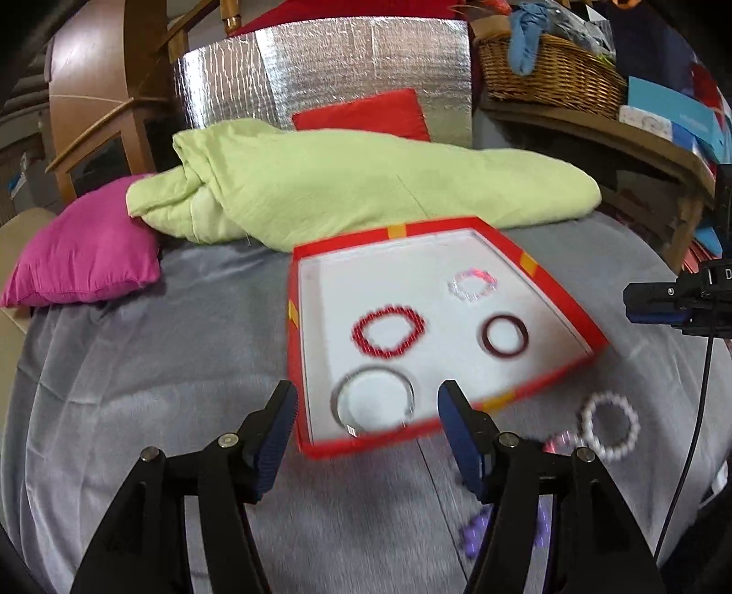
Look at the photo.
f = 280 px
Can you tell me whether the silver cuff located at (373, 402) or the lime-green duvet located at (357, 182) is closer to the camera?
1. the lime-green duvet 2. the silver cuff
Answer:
2
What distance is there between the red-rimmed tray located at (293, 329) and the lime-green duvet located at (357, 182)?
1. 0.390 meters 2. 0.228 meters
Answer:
2
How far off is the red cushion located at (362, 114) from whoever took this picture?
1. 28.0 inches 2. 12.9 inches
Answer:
1
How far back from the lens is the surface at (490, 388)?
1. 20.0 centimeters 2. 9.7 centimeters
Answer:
1
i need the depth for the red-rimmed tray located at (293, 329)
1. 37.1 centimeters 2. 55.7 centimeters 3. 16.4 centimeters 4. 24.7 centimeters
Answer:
4
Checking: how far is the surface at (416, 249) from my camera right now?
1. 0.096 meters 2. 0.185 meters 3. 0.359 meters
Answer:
3
